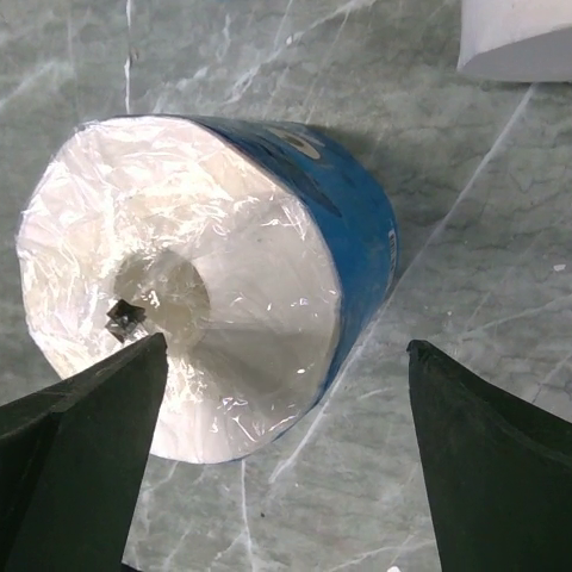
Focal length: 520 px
The forward distance from the fingertips along the gripper's axis to the blue-wrapped paper towel roll at (207,223) is 0.9 in.
With respect to the gripper tips, the lateral displacement of the blue-wrapped paper towel roll at (207,223) is 0.8 in to the left.
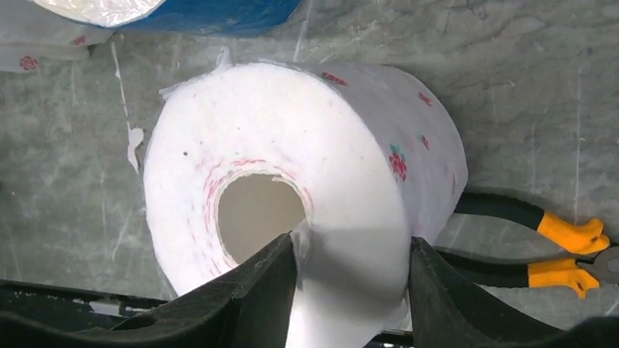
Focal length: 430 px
The forward distance from the fingertips along the gripper's axis to the dotted white roll at (313,151) is 0.5 in.
With respect to the gripper tips, the lateral displacement of the dotted white roll at (313,151) is 0.4 in to the left.
